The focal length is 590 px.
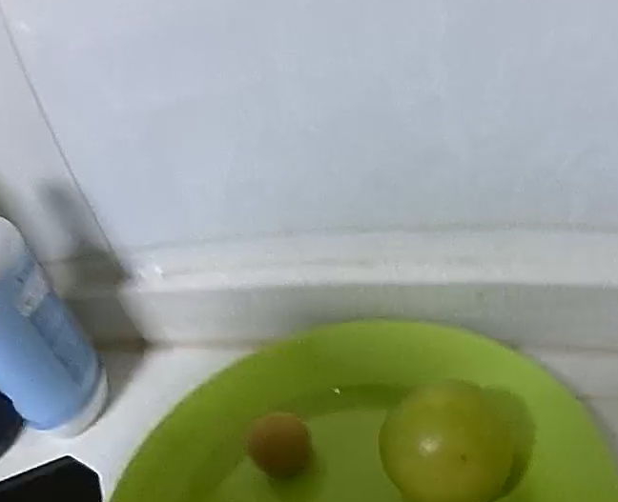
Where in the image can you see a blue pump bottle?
[21,324]

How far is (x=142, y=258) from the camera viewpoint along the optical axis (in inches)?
13.47

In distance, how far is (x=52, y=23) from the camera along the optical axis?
10.15 inches

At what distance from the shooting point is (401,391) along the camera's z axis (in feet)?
0.853

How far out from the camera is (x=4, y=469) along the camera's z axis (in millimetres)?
317

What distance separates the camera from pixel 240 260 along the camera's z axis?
315mm

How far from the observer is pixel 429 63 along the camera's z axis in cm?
22.2

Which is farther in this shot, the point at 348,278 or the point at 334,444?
the point at 348,278

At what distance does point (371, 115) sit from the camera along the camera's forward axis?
24.5 cm

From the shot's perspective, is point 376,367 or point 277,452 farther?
point 376,367

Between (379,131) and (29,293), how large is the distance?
188 mm

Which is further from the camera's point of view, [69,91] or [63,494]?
[69,91]

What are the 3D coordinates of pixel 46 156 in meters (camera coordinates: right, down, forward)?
(-0.151, -0.061, 0.313)

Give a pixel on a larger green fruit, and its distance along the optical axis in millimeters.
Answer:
(447, 443), 189 millimeters

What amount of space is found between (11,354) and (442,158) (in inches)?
9.08

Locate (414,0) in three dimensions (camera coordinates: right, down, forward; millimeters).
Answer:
(35, -97, 208)

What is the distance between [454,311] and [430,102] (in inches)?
4.01

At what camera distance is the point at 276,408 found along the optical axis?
0.273 m

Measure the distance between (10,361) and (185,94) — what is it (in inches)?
6.25
